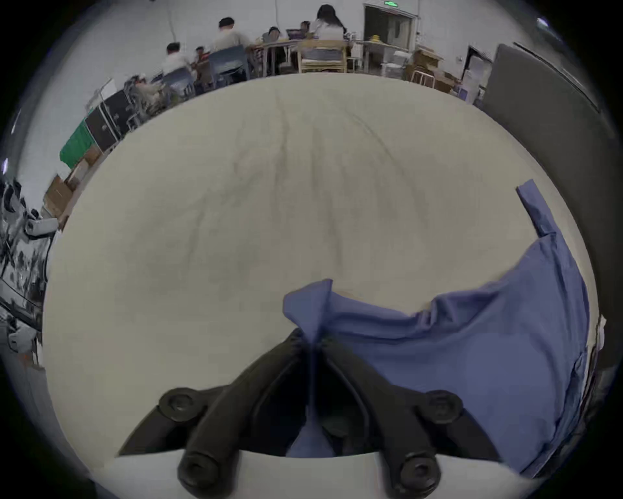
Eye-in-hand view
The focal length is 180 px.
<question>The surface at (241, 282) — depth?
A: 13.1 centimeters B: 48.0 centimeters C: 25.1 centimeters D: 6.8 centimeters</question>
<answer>A</answer>
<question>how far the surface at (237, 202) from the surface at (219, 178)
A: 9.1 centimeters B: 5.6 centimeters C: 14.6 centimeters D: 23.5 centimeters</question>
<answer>B</answer>
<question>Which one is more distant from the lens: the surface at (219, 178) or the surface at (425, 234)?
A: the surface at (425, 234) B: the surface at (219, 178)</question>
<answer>B</answer>
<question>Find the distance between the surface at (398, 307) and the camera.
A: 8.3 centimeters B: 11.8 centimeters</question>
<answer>B</answer>
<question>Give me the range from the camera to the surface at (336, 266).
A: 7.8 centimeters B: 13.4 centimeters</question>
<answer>B</answer>
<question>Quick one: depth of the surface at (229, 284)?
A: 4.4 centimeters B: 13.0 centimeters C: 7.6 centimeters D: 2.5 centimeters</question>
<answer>B</answer>
